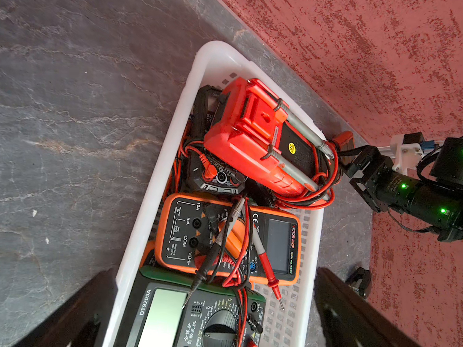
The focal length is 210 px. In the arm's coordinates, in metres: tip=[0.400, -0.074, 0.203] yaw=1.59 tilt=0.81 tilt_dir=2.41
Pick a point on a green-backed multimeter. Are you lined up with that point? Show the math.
Green-backed multimeter: at (155, 325)
Spot straight below the gripper: (150, 238)
Error right in the image ≈ 0.015 m
Error up in the image ≈ -0.079 m
Image right, in the arm's axes = (cos(yaw), sin(yaw)) = (cos(1.59), sin(1.59)) = (-0.019, 1.000)
Image up, in the arm's axes = (-sin(yaw), cos(yaw)) = (-1.000, -0.019)
Move = error right × image right + error up × image up = 0.015 × (-0.019, 1.000) + (-0.079) × (-1.000, -0.019) = (0.079, 0.017) m
Target = tip + move = (0.400, -0.074) + (0.079, 0.017) = (0.479, -0.057) m
Distance to move = √(0.079² + 0.017²) = 0.081 m
Lined up (within 0.02 m)? 0.081 ≥ 0.02, so no
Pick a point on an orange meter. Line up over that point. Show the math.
Orange meter: at (194, 215)
Spot straight below the gripper: (150, 238)
Error right in the image ≈ 0.059 m
Error up in the image ≈ 0.009 m
Image right, in the arm's axes = (cos(yaw), sin(yaw)) = (cos(1.59), sin(1.59)) = (-0.019, 1.000)
Image up, in the arm's axes = (-sin(yaw), cos(yaw)) = (-1.000, -0.019)
Move = error right × image right + error up × image up = 0.059 × (-0.019, 1.000) + 0.009 × (-1.000, -0.019) = (-0.010, 0.059) m
Target = tip + move = (0.400, -0.074) + (-0.010, 0.059) = (0.390, -0.015) m
Distance to move = √((-0.010)² + 0.059²) = 0.060 m
Lined up before the move (within 0.02 m)? 0.060 ≥ 0.02, so no
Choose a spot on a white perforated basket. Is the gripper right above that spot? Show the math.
White perforated basket: at (220, 64)
Spot straight below the gripper: (150, 238)
Error right in the image ≈ 0.077 m
Error up in the image ≈ 0.165 m
Image right, in the arm's axes = (cos(yaw), sin(yaw)) = (cos(1.59), sin(1.59)) = (-0.019, 1.000)
Image up, in the arm's axes = (-sin(yaw), cos(yaw)) = (-1.000, -0.019)
Move = error right × image right + error up × image up = 0.077 × (-0.019, 1.000) + 0.165 × (-1.000, -0.019) = (-0.166, 0.074) m
Target = tip + move = (0.400, -0.074) + (-0.166, 0.074) = (0.234, 0.000) m
Distance to move = √((-0.166)² + 0.074²) = 0.182 m
Lined up (within 0.02 m)? 0.182 ≥ 0.02, so no
